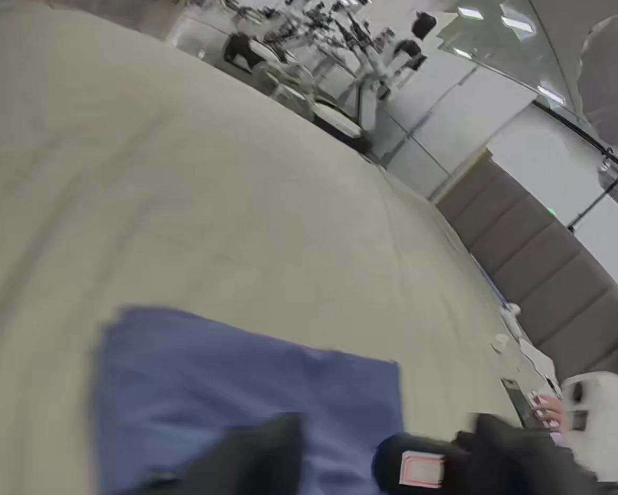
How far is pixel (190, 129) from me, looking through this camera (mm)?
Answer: Approximately 390mm
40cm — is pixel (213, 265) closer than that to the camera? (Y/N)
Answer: Y
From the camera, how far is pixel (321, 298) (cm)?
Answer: Approximately 33.4cm
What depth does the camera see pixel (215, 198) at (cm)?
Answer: Approximately 33.4cm
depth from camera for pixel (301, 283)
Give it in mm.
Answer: Approximately 331mm
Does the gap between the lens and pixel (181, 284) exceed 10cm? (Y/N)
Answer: Y
